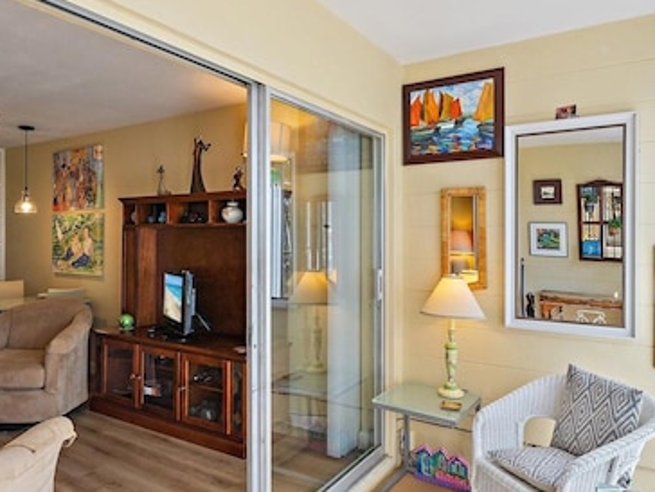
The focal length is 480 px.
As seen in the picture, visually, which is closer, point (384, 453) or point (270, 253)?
point (270, 253)

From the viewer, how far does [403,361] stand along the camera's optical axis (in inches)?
131

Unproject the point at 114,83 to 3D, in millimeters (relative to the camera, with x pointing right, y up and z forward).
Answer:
(-1521, 1148, 3374)

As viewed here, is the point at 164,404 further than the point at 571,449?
Yes

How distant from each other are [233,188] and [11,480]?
260 cm

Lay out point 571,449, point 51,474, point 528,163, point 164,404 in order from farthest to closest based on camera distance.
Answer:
point 164,404 > point 528,163 > point 571,449 > point 51,474

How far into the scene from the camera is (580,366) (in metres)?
2.75

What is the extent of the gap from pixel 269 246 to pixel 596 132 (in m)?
1.92

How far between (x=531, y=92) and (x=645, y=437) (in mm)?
1897

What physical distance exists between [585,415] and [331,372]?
1337mm

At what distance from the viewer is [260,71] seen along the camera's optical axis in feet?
6.74

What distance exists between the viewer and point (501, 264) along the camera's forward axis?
2982 millimetres

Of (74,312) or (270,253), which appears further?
(74,312)

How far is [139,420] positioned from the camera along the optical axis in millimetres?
3798

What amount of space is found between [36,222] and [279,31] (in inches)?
172

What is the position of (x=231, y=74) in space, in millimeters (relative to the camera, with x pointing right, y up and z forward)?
(-413, 724, 2037)

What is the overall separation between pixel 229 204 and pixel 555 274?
2.30m

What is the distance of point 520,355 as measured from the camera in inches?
115

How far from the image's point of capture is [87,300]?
15.6ft

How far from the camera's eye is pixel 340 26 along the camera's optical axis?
265 cm

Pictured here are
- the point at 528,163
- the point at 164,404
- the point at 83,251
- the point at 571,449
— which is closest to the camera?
the point at 571,449

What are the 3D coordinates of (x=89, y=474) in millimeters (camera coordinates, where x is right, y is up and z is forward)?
(-1519, -1452, 2982)

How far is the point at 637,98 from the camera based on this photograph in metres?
2.63
